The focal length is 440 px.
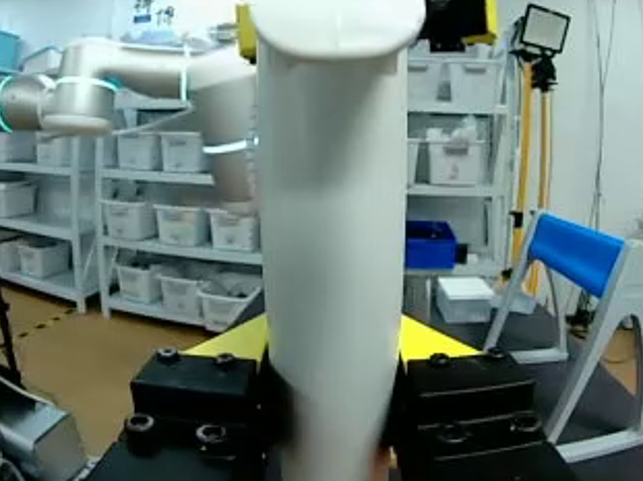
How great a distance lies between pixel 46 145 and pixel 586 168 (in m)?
3.575

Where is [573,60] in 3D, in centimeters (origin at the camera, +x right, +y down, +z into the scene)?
(167.9, -112.1, 235.3)

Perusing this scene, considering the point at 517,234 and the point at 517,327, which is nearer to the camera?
the point at 517,327

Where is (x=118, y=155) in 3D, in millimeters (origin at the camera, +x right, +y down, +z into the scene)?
(-1246, -475, 2435)

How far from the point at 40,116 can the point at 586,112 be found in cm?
291.8

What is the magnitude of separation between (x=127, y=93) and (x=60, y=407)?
178.5cm

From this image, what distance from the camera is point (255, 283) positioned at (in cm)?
252.4

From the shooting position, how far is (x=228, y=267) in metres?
2.668

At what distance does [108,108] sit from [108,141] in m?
2.128

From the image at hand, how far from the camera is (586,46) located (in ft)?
7.606

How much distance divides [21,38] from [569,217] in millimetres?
4646

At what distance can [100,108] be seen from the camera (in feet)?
2.298

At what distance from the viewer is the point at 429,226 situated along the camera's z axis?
257.9 cm

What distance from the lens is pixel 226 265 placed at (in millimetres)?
2678

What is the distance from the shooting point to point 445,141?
2010 millimetres

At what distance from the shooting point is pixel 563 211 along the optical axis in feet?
8.357

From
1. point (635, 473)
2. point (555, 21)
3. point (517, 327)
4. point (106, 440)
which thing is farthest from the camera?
point (555, 21)

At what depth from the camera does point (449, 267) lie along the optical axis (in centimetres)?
215.1

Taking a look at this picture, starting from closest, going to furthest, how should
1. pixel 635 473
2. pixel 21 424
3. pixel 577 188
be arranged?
pixel 635 473 → pixel 21 424 → pixel 577 188

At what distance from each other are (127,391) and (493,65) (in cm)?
238.9

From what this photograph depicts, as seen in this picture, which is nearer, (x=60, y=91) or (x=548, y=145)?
(x=60, y=91)

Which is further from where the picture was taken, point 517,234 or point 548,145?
point 548,145

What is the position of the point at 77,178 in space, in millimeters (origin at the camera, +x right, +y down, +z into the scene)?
(-1542, -329, 2431)
